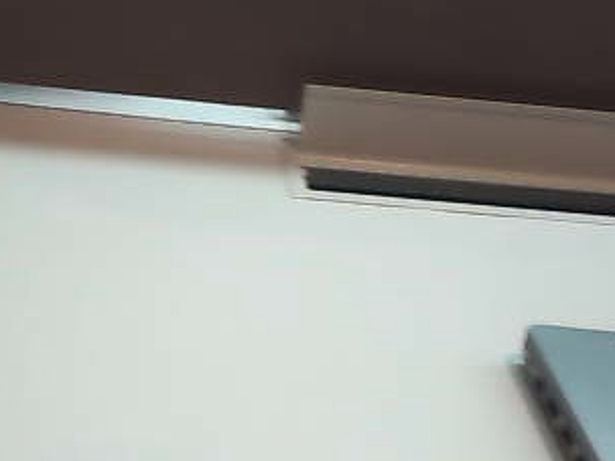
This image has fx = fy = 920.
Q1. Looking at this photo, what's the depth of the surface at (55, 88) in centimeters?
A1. 76.5 cm

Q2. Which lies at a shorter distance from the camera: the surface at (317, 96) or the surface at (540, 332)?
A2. the surface at (540, 332)

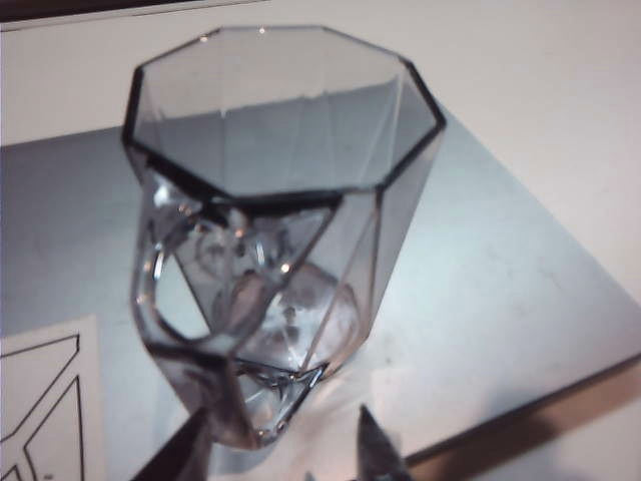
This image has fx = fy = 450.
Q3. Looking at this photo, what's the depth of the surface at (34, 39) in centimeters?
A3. 38.3 cm

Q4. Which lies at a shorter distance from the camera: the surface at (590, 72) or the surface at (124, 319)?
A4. the surface at (124, 319)

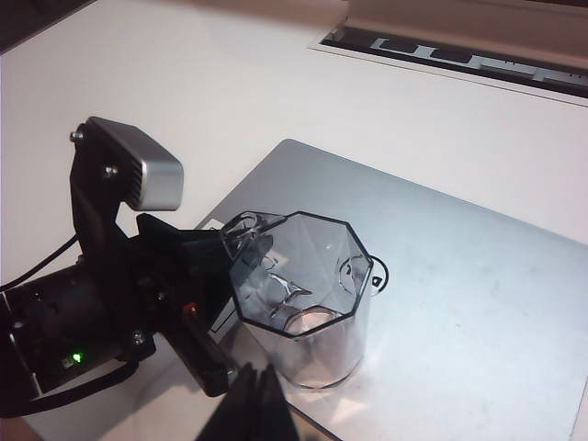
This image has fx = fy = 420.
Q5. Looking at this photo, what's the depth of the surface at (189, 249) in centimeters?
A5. 24.6 cm

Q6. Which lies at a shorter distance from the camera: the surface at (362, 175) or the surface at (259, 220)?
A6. the surface at (259, 220)

